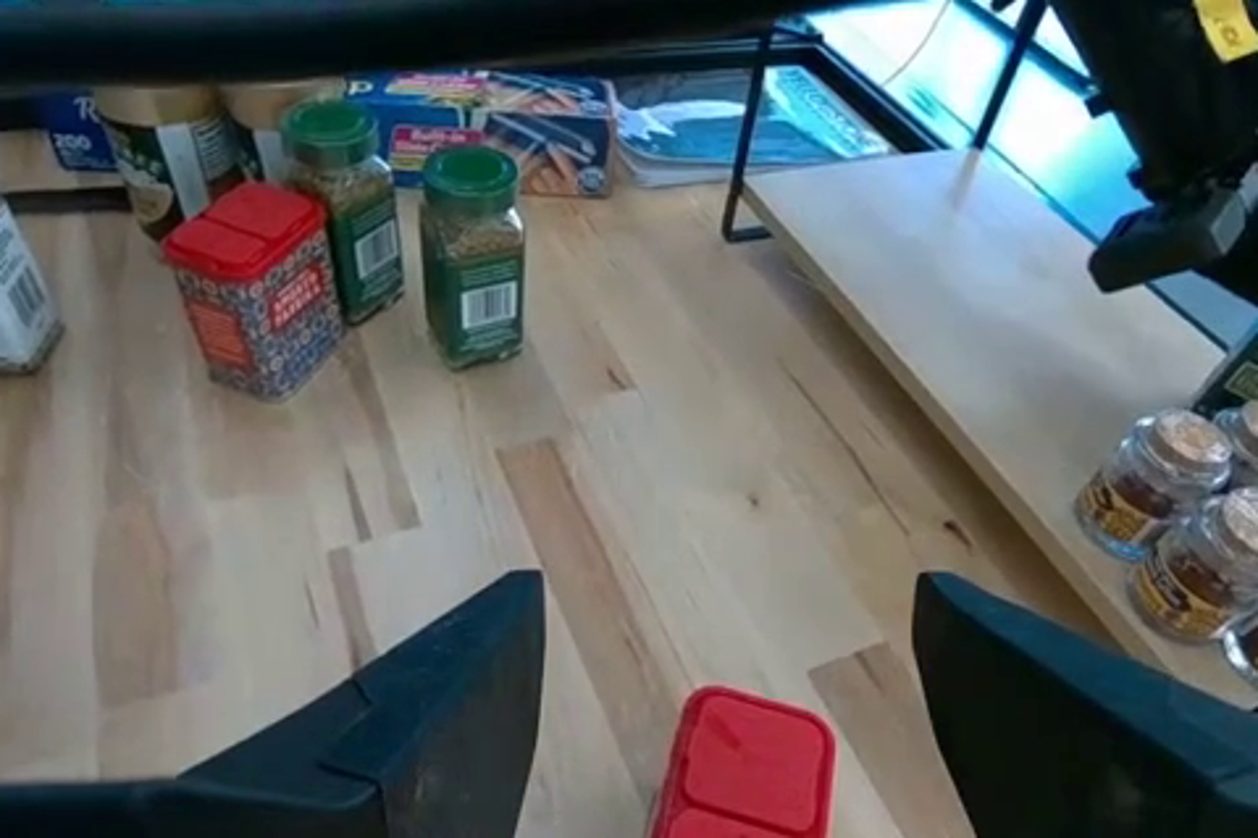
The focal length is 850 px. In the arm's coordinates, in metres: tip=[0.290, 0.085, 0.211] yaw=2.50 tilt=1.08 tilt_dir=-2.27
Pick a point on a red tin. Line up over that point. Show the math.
Red tin: pixel (736, 805)
Where the gripper would land: below the picture
Error right in the picture ~ 0.029 m
Error up in the picture ~ 0.028 m
Picture right, in the arm's axes = (cos(yaw), sin(yaw)) = (cos(2.50), sin(2.50)) = (-0.801, 0.598)
Picture up, in the arm's axes = (-sin(yaw), cos(yaw)) = (-0.598, -0.801)
Move = error right * picture right + error up * picture up = 0.029 * (-0.801, 0.598) + 0.028 * (-0.598, -0.801) = (-0.040, -0.005) m
Target = tip + move = (0.290, 0.085) + (-0.040, -0.005) = (0.250, 0.080) m
Distance to move = sqrt((-0.040)**2 + (-0.005)**2) = 0.040 m
Lined up to begin with (within 0.02 m)? 0.040 >= 0.02, so no
